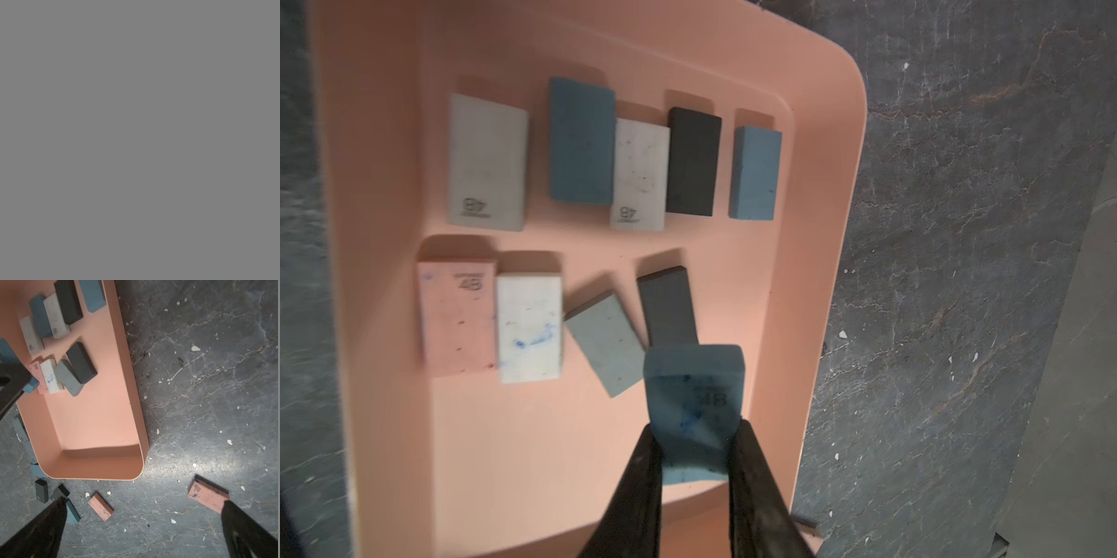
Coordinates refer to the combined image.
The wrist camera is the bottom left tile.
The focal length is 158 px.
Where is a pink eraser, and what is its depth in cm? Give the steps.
Position in the image: (208, 495)
Endpoints: (203, 504), (212, 486)
Span in the image = sqrt((212 - 203)^2 + (504 - 486)^2) = 20 px
True span ≈ 2.8 cm
Depth = focal length * true span / span in the image = 158 * 2.8 / 20 = 22.1 cm
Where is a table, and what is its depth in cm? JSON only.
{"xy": [270, 398], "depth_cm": 16.0}
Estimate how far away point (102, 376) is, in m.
0.220
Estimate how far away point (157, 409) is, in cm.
20.6
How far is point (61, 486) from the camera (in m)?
0.314
